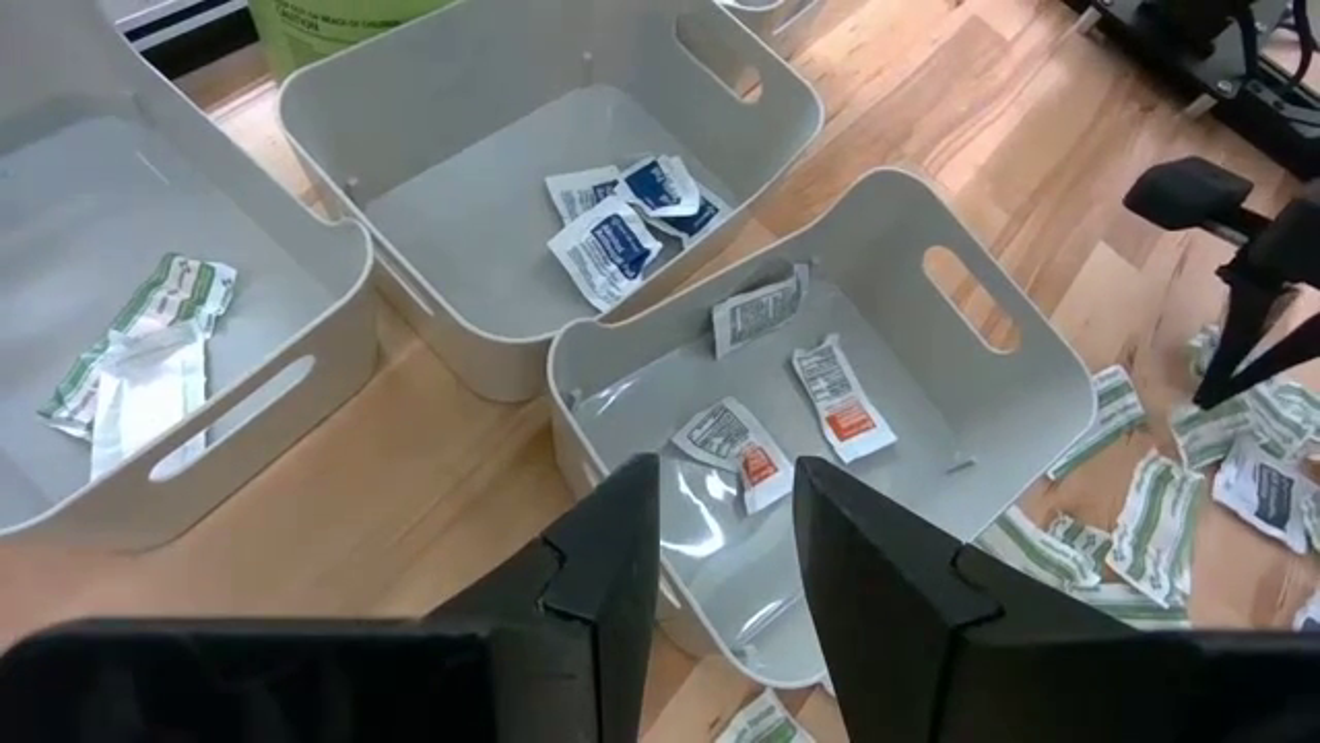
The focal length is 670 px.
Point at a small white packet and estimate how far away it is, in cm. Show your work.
Pixel: (859, 434)
Opposite edges: (811, 351), (870, 453)
Apparent size = √((870 − 811)² + (453 − 351)²) = 118 px
Actual size ≈ 5.7 cm
Depth = focal length × actual size ÷ apparent size = 670 × 5.7 ÷ 118 = 32.4 cm
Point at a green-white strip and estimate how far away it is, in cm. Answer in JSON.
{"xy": [1158, 519], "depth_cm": 34.6}
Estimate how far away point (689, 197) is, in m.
0.337
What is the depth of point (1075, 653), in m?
0.044
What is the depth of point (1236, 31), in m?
0.504
